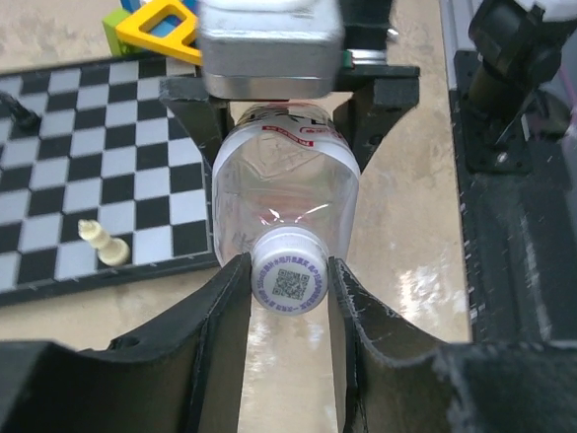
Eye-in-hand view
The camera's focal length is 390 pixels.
Question: For the bottle, the stationary target, which direction must the pawn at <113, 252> be moved horizontally in the image?
A. right B. left
Answer: A

Question: Moving the pawn horizontally to reach the white cap at <289, 255>: right or left?
A. right B. left
Answer: A

Question: Which lateral direction should the end effector move to line up with the chessboard at <109, 159>?
A. right B. left
Answer: B

Question: Toward the white cap at <289, 255>: does the chessboard at <109, 159> go closer to the camera or farther from the camera?
A. farther B. closer
Answer: B

Question: In image coordinates, must the bottle move up or down to reach the pawn?
A. down B. up
Answer: A

